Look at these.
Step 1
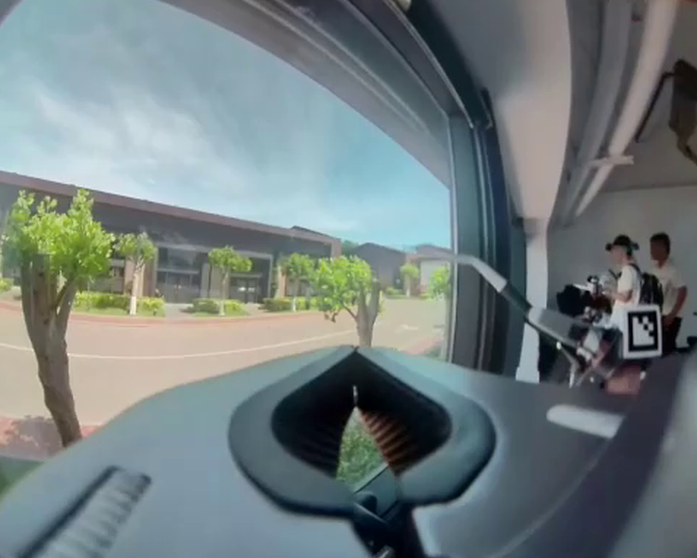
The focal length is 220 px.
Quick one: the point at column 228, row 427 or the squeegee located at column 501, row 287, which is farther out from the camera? The squeegee located at column 501, row 287.
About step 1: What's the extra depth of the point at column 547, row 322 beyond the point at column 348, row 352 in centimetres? 13.1 cm.
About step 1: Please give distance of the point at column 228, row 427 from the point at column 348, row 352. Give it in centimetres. 5.9 cm.
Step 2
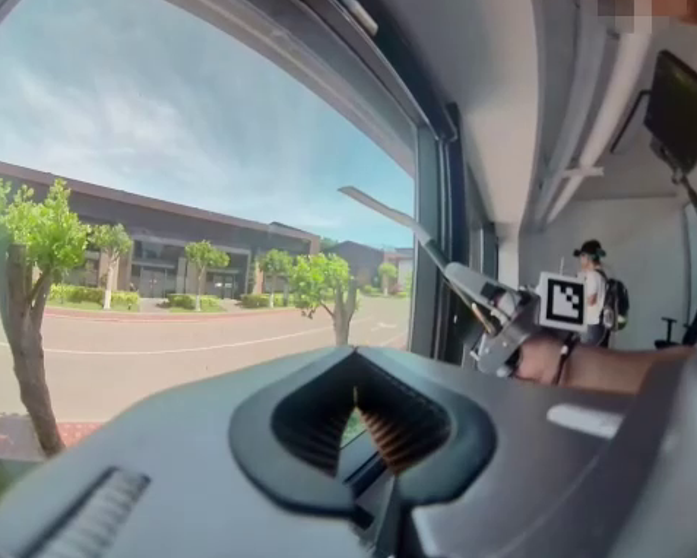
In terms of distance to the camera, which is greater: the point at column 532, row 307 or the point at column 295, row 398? The point at column 532, row 307.
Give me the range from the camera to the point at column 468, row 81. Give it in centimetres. 36.2 cm.
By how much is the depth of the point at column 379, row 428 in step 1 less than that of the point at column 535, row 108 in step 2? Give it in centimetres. 28.2 cm.
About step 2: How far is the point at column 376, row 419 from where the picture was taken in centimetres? 10.1 cm.
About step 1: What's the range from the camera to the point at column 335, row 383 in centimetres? 9.4 cm.
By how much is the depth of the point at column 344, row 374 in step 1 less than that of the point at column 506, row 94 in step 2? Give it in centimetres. 26.7 cm.
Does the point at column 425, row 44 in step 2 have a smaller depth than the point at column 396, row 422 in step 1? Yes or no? No.
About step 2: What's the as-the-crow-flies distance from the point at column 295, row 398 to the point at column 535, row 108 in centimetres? 78.3 cm.
